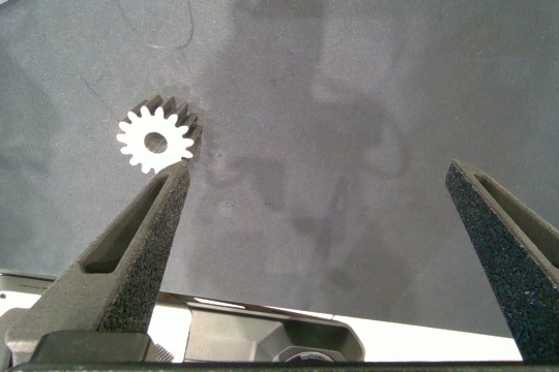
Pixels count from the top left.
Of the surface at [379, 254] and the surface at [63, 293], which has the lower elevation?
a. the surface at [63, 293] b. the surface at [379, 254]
b

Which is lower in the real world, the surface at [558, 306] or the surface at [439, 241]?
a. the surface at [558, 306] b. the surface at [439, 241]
b

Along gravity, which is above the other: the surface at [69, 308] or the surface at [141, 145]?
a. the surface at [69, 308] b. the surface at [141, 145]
a

